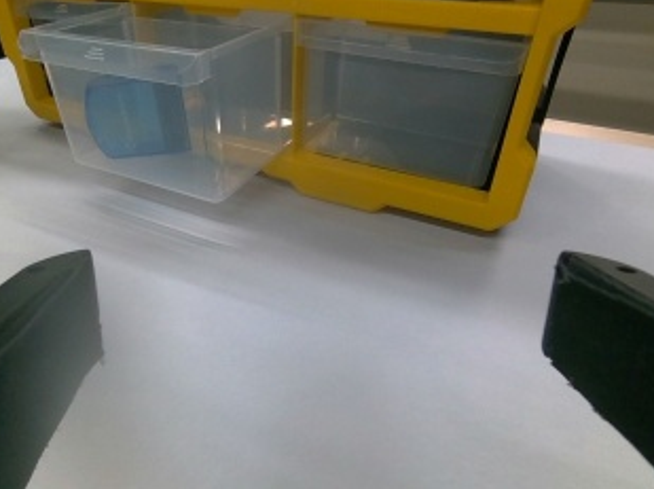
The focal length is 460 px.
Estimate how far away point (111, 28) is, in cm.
29.4
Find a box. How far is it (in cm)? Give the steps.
Location: (411, 89)
Opposite edges: (308, 89), (507, 114)
Size in the image = √((507 − 308)² + (114 − 89)²) = 201 px
Real size ≈ 11.0 cm
Depth = focal length × real size ÷ size in the image = 460 × 11.0 ÷ 201 = 25.2 cm
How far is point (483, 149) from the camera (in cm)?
24.6
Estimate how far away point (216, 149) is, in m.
0.232
